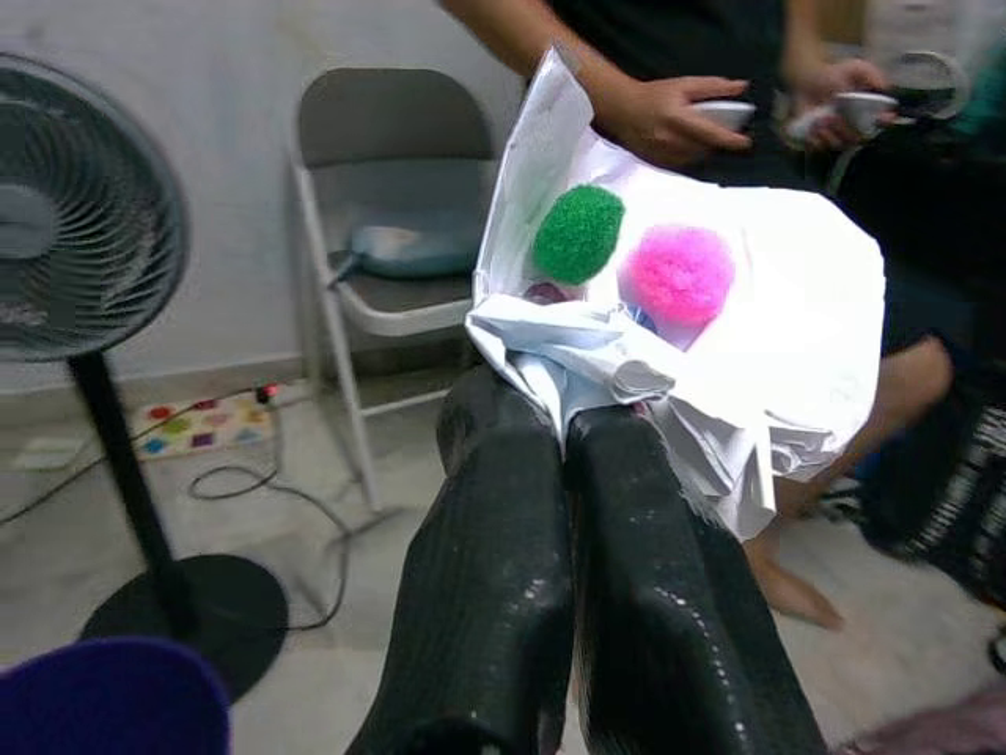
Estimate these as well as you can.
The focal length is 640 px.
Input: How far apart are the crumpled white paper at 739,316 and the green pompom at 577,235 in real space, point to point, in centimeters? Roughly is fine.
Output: Just about 3 cm.
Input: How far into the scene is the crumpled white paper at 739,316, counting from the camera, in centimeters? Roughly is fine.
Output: Approximately 12 cm.
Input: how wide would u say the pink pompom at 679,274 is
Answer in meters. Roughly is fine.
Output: About 0.02 m across.
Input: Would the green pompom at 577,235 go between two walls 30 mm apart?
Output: Yes
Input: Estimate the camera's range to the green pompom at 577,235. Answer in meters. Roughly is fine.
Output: It's about 0.11 m away.
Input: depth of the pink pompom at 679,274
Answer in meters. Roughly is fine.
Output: I'd say 0.11 m.
